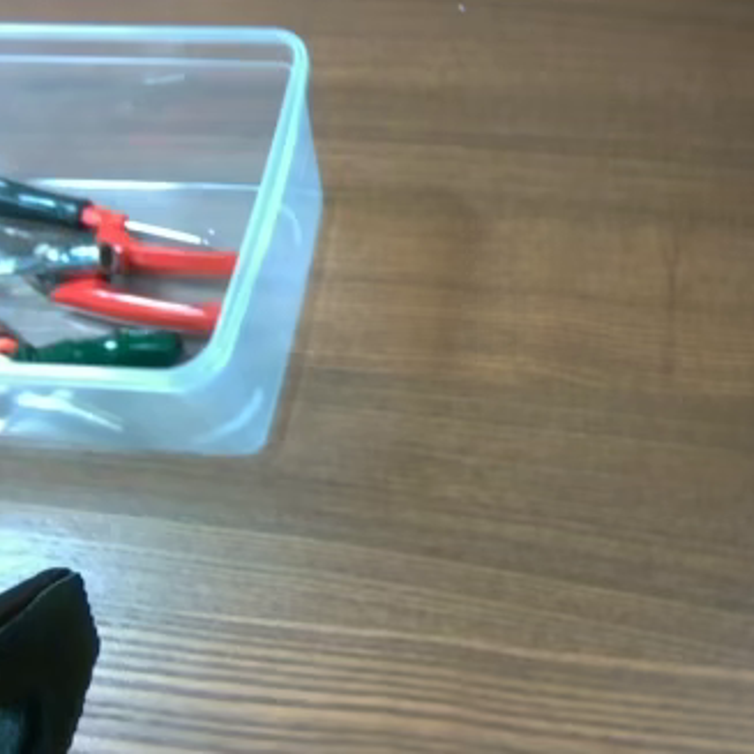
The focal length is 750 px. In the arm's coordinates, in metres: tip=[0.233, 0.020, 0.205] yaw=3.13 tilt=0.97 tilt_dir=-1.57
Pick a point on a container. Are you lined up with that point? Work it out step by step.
Container: at (146, 118)
Spot straight below the gripper: (470, 725)
Gap right in the image ≈ -0.167 m
Gap up in the image ≈ 0.280 m
Image right, in the arm's axes = (cos(yaw), sin(yaw)) = (cos(3.13), sin(3.13)) = (-1.000, 0.012)
Image up, in the arm's axes = (-sin(yaw), cos(yaw)) = (-0.012, -1.000)
Move = gap right * image right + gap up * image up = -0.167 * (-1.000, 0.012) + 0.280 * (-0.012, -1.000) = (0.164, -0.282) m
Goal = tip + move = (0.233, 0.020) + (0.164, -0.282) = (0.397, -0.262) m
Length of the move = sqrt(0.164^2 + (-0.282)^2) = 0.326 m
Lined up (within 0.02 m)? 0.326 >= 0.02, so no
